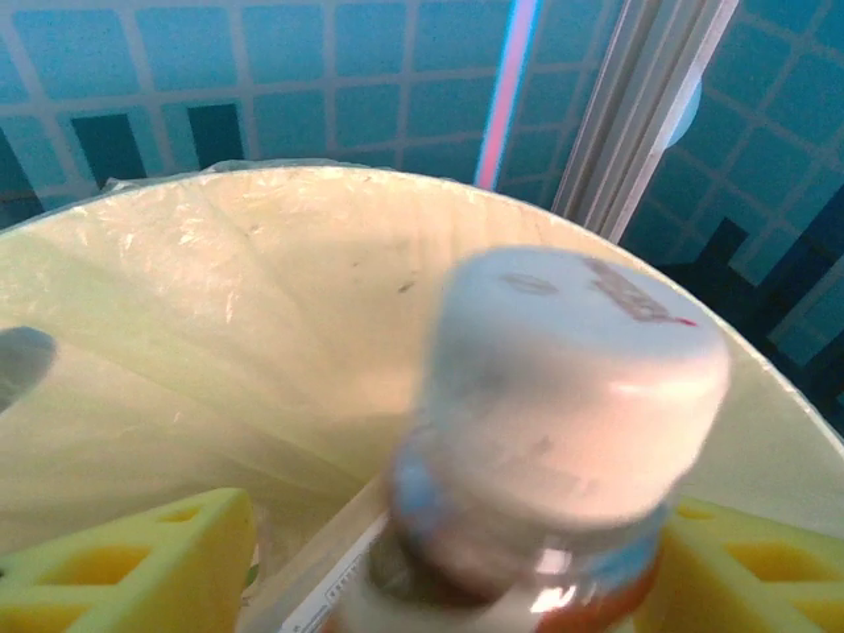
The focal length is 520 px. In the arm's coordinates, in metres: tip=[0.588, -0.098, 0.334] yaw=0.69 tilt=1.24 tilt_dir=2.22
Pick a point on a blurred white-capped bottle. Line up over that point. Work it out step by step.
Blurred white-capped bottle: at (567, 383)
Where the gripper would land: (431, 513)
Offset right in the image ≈ 0.012 m
Offset up in the image ≈ -0.002 m
Image right, in the arm's axes = (cos(yaw), sin(yaw)) = (cos(0.69), sin(0.69)) = (0.771, 0.637)
Image up, in the arm's axes = (-sin(yaw), cos(yaw)) = (-0.637, 0.771)
Move = offset right × image right + offset up × image up = 0.012 × (0.771, 0.637) + (-0.002) × (-0.637, 0.771) = (0.011, 0.006) m
Target = tip + move = (0.588, -0.098) + (0.011, 0.006) = (0.599, -0.092) m
Length of the move = √(0.011² + 0.006²) = 0.013 m
Lined up to begin with (within 0.02 m)? 0.013 < 0.02, so yes
